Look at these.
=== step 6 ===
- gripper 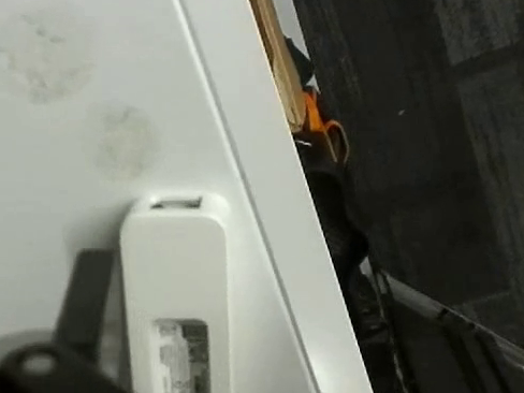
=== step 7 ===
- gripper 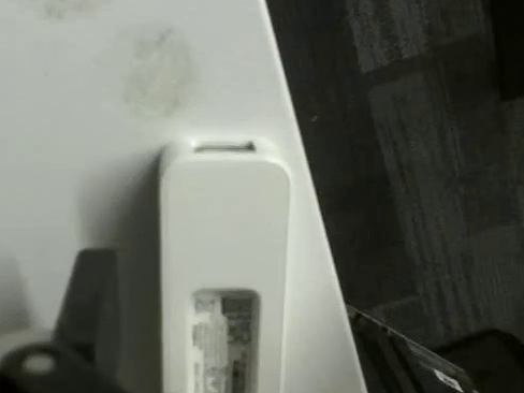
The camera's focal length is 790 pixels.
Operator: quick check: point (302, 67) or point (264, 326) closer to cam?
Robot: point (264, 326)
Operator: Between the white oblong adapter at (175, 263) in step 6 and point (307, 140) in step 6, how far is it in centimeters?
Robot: 71.2 cm
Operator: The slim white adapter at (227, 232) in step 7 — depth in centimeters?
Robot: 16.3 cm
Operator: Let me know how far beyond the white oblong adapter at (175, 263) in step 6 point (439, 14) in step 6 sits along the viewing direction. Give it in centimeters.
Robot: 145.3 cm
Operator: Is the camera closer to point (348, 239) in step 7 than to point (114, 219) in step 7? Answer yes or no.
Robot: no
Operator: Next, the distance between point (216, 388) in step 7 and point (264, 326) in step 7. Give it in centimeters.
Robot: 2.2 cm
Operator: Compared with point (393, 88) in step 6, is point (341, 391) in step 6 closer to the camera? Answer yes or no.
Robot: yes
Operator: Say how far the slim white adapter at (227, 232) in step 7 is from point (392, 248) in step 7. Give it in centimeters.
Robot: 163.3 cm
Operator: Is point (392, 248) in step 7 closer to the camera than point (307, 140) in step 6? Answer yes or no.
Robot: no
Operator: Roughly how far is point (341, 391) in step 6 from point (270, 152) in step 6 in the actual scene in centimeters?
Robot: 7.1 cm
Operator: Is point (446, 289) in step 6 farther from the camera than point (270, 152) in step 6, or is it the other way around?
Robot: point (446, 289) in step 6
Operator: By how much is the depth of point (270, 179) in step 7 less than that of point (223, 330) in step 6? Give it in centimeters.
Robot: 3.5 cm
